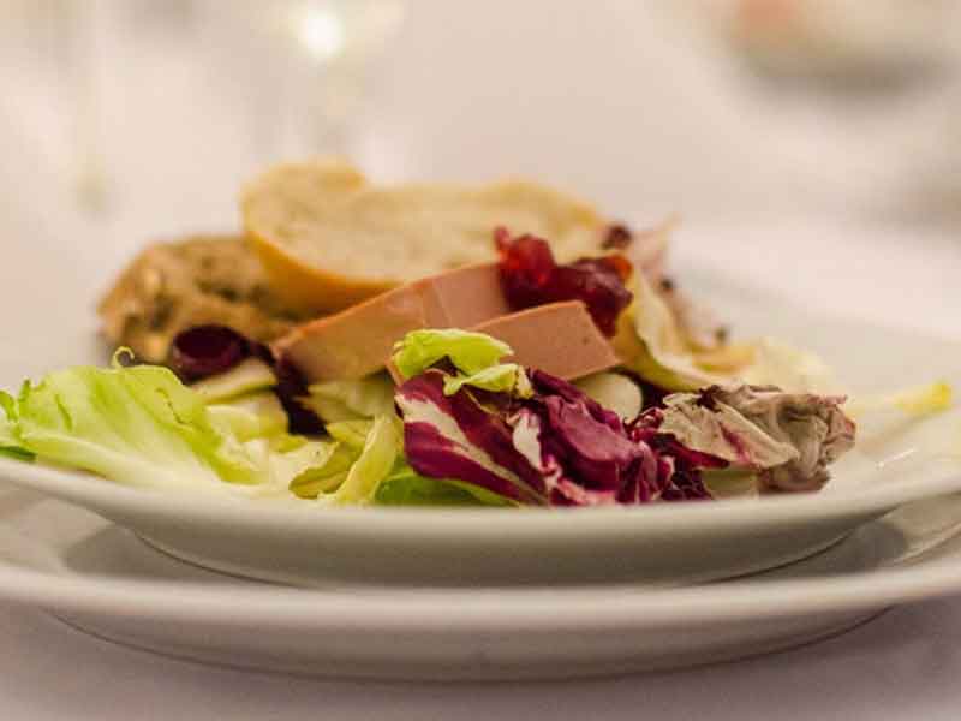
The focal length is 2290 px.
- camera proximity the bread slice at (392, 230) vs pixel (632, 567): Pixel (632, 567).
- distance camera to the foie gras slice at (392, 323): 48.1 cm.
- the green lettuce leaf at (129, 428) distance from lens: 43.7 cm.
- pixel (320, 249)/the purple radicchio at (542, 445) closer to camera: The purple radicchio at (542, 445).
